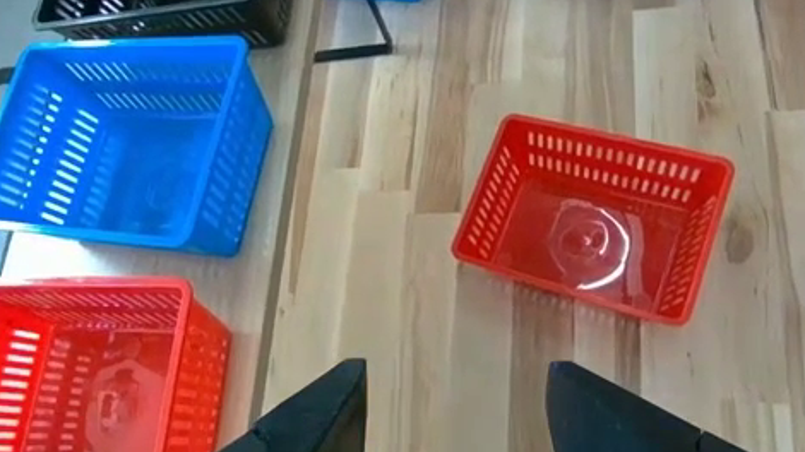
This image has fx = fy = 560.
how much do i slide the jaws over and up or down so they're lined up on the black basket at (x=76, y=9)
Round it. Shift 0.23 m to the left and 0.11 m up.
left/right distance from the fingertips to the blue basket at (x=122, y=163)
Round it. Maybe 0.20 m to the left.
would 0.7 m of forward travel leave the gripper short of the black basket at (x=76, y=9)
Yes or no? No.
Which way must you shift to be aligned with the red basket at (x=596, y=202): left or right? Right, no doubt.
